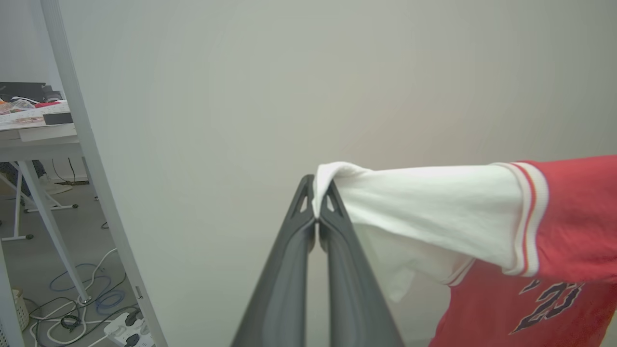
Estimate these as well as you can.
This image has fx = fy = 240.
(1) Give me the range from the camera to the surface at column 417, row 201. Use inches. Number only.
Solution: 5.2
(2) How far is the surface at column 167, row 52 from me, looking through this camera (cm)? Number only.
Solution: 33.4
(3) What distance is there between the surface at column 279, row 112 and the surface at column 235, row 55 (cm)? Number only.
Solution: 10.2
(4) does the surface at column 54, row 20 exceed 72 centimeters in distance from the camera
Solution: No.
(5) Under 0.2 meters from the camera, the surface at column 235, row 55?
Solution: No.
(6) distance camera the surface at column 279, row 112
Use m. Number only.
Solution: 0.371
